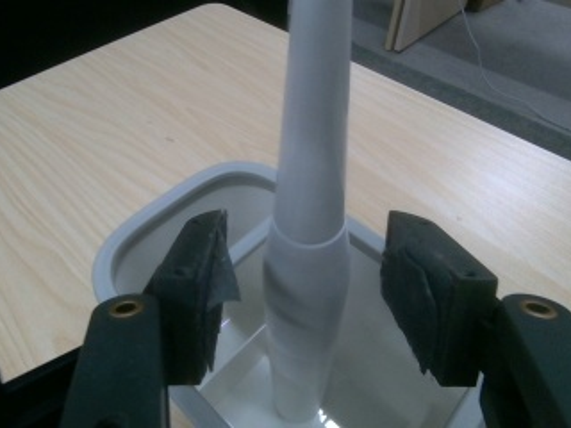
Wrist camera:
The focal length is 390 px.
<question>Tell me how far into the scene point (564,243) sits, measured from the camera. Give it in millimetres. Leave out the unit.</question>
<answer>262</answer>
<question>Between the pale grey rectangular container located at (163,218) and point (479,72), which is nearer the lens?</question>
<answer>pale grey rectangular container located at (163,218)</answer>
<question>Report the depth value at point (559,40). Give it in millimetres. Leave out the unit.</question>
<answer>1487</answer>
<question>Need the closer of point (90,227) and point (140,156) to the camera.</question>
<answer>point (90,227)</answer>
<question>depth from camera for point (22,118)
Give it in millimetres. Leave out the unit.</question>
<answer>344</answer>
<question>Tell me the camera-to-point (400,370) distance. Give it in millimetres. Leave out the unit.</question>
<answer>161</answer>
